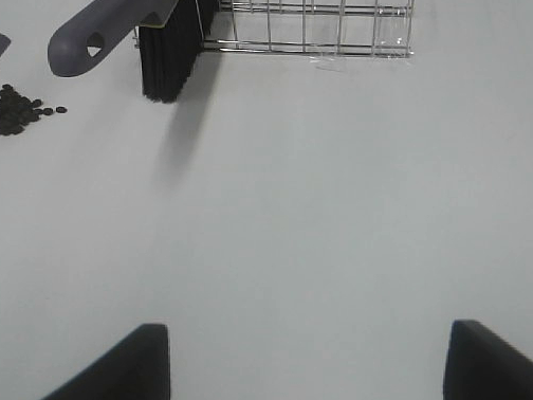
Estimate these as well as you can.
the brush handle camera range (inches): 15.5
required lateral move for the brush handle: left
